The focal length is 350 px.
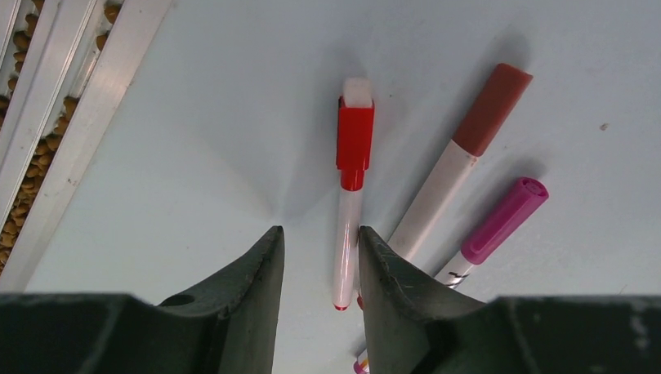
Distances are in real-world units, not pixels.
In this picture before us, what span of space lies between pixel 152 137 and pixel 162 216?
0.126 feet

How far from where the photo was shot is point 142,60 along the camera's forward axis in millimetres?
123

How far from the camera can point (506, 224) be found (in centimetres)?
13.9

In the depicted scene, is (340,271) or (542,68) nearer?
(542,68)

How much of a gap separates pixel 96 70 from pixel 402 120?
0.126 meters

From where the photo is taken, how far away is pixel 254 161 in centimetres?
14.0

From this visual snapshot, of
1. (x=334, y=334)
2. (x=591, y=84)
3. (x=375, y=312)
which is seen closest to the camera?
(x=375, y=312)

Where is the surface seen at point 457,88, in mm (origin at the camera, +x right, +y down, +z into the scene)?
(45, -34, 123)

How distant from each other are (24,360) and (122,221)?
14.5 cm

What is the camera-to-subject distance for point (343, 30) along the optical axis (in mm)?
115

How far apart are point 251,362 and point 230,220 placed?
8.3 cm

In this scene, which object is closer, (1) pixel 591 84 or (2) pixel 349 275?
(1) pixel 591 84

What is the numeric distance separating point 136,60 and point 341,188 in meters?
0.094

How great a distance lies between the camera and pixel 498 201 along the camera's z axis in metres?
0.147

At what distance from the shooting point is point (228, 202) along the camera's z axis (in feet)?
0.495

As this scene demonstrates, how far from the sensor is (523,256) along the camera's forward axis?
0.532ft

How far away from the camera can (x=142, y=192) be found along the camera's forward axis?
0.149 meters

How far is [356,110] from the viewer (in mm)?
116

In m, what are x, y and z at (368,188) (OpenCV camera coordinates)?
(0.015, 0.001, 0.145)

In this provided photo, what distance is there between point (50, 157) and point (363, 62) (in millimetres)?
158

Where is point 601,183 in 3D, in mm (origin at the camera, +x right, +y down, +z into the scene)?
(109, -1, 141)

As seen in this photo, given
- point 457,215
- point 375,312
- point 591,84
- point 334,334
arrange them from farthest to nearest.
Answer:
point 334,334
point 457,215
point 591,84
point 375,312

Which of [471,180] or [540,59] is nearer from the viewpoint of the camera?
[540,59]
